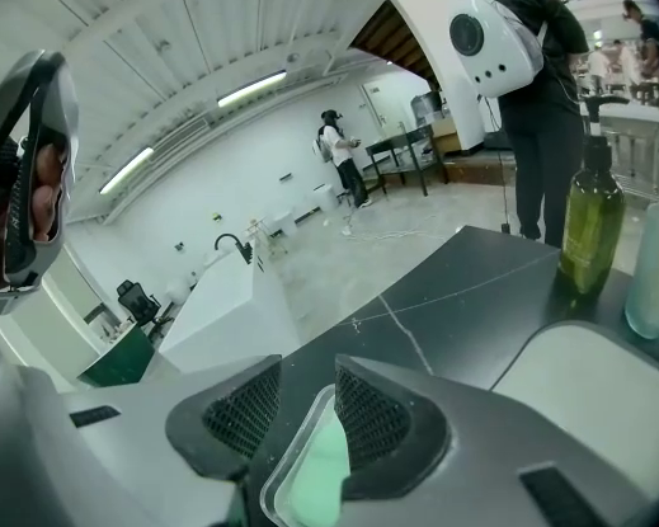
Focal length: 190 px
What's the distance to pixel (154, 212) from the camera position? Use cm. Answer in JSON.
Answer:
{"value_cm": 305.6}
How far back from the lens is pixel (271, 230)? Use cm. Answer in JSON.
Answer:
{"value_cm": 398.6}
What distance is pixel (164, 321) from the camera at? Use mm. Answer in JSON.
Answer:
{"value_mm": 2649}
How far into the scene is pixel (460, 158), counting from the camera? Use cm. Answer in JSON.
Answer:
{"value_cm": 215.6}
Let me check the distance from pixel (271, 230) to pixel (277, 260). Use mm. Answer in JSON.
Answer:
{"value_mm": 1293}
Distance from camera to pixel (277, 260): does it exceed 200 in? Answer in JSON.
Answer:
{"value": false}
